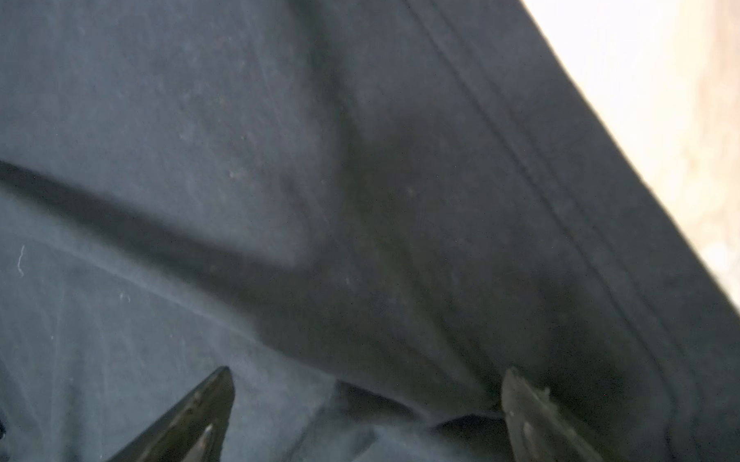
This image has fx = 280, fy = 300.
How far do you reckon the point at (225, 217) is from the point at (417, 220)? I need it in cm. Digits only.
=> 8.1
Is the separation between the point at (283, 158) and the camera under 5 cm?
=> no
In this picture, how far from the camera is the point at (417, 220)? I need it in cm. Digits only.
=> 9.8
How far is the point at (481, 158) from where the picture was taken? I need it in cm. Digits only.
=> 8.9
Please estimate how far the point at (283, 158) lies from the point at (46, 38). I need it in cm. Digits only.
=> 15.2
